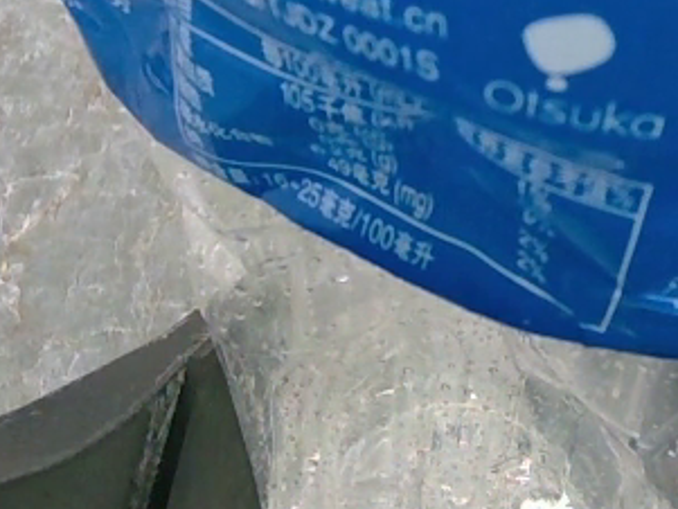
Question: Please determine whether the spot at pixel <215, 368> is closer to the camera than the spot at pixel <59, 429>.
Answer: Nope.

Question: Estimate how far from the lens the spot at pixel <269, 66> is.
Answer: I'd say 58 millimetres.

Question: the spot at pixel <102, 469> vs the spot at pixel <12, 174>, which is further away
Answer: That would be the spot at pixel <12, 174>.

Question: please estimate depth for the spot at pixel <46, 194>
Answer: Roughly 455 millimetres from the viewpoint.

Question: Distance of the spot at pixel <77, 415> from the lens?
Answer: Close to 92 millimetres.

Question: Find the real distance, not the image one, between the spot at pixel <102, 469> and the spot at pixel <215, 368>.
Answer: About 32 millimetres, straight-line.

